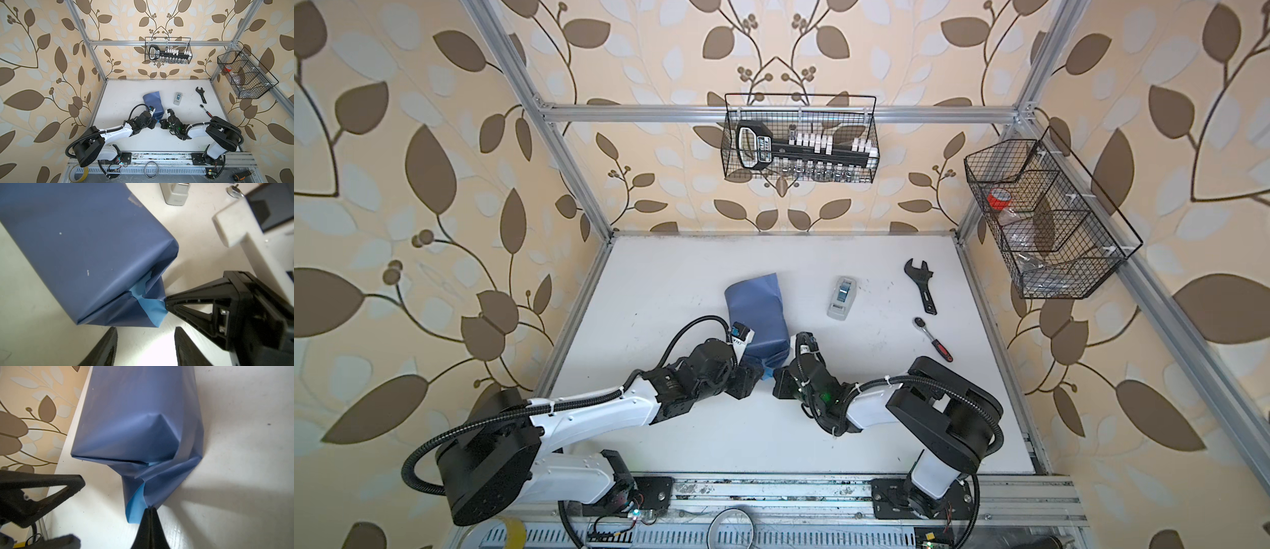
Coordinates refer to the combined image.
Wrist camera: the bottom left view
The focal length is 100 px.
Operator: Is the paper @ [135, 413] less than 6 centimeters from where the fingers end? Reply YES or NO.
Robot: NO
